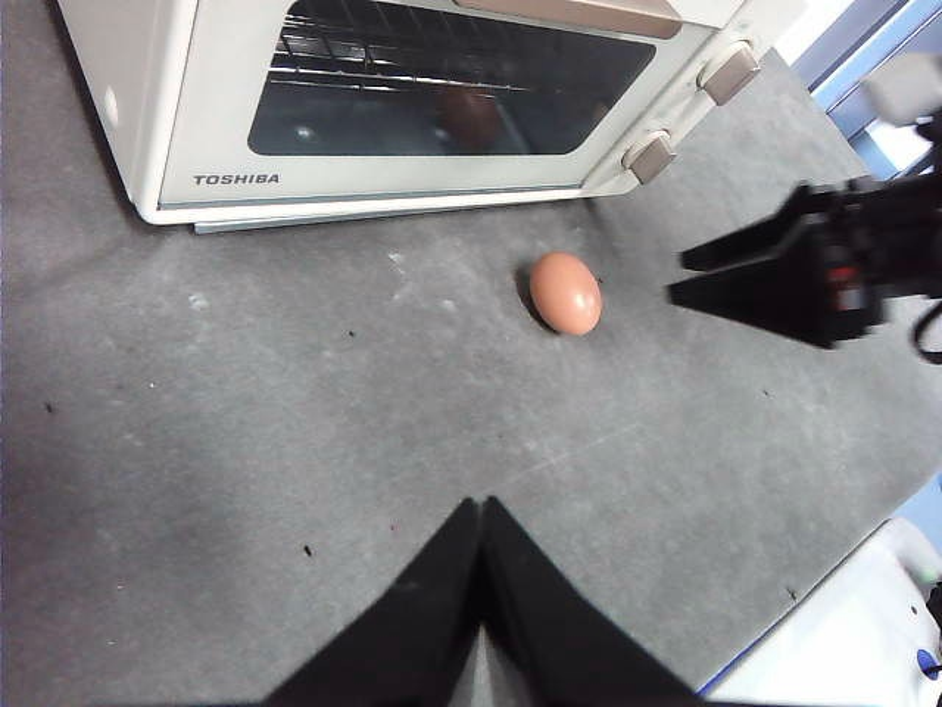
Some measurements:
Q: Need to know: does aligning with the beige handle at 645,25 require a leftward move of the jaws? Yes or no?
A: No
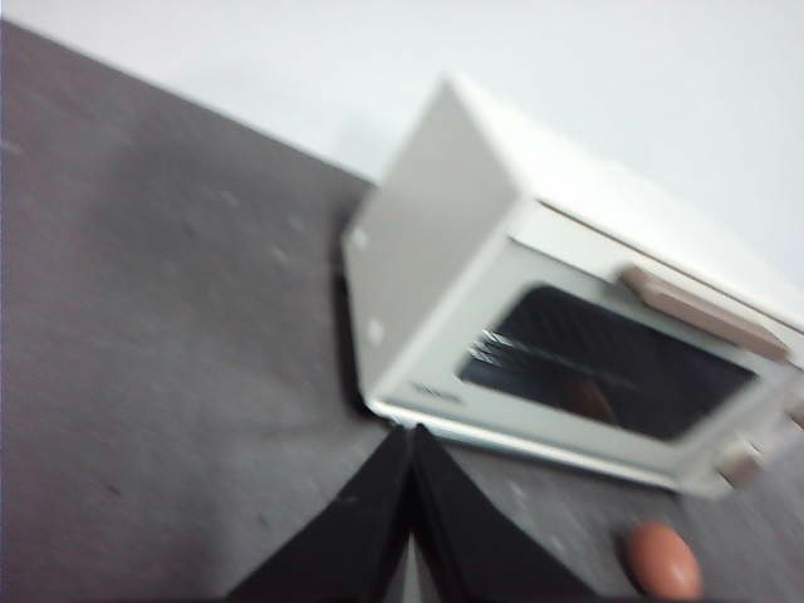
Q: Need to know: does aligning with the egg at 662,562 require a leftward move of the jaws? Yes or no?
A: No
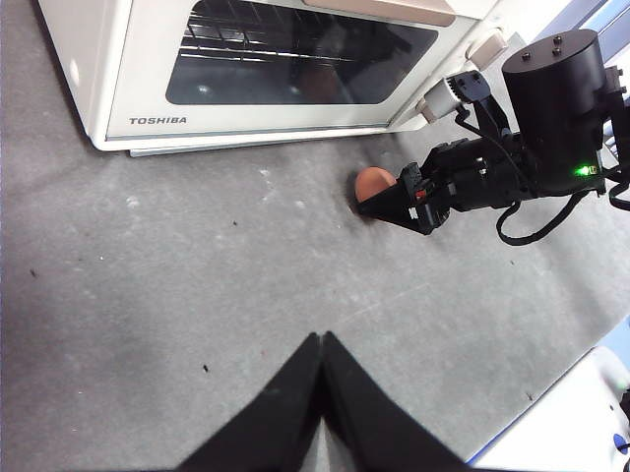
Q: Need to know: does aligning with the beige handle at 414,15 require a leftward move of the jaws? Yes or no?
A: No
